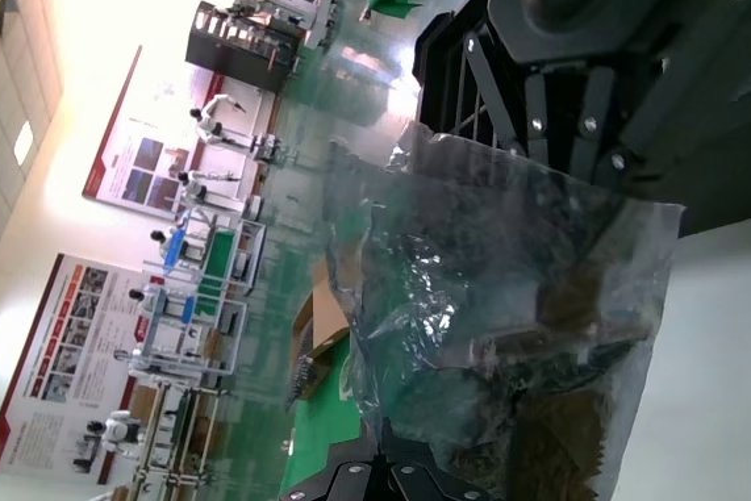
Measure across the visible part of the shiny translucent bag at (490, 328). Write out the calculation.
True span ≈ 12.6 cm
Endpoints: (331, 282), (645, 374)
Span in the image = sqrt((645 - 331)^2 + (374 - 282)^2) = 327 px
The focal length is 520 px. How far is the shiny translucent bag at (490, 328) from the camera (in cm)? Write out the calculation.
Distance = focal length * true span / span in the image = 520 * 12.6 / 327 = 20.0 cm
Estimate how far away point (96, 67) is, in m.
7.52
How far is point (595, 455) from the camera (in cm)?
19.9
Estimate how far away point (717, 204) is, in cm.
36.7
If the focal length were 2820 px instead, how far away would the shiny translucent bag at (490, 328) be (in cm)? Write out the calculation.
Distance = focal length * true span / span in the image = 2820 * 12.6 / 327 = 108.7 cm
